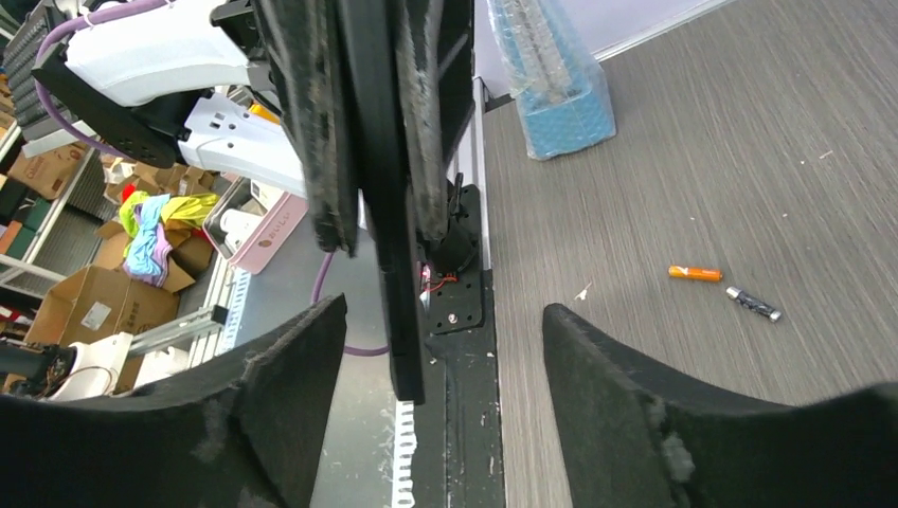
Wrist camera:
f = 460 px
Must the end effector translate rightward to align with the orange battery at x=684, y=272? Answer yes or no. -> Yes
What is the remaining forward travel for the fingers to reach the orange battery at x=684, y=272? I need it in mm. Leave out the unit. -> 170
